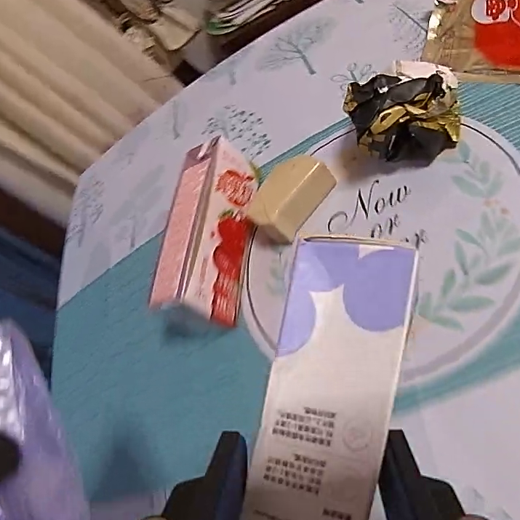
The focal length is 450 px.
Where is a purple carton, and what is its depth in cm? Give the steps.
Pixel: (335, 409)
Opposite edges: (265, 392), (391, 418)
Span in pixels = √((391 - 265)² + (418 - 392)²) = 129 px
Actual span ≈ 3.4 cm
Depth = focal length × actual span / span in pixels = 450 × 3.4 / 129 = 11.9 cm
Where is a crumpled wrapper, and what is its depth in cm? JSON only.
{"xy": [400, 114], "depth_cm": 23.6}
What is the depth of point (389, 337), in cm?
11.0
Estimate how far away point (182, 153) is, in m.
0.421
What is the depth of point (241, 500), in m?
0.105
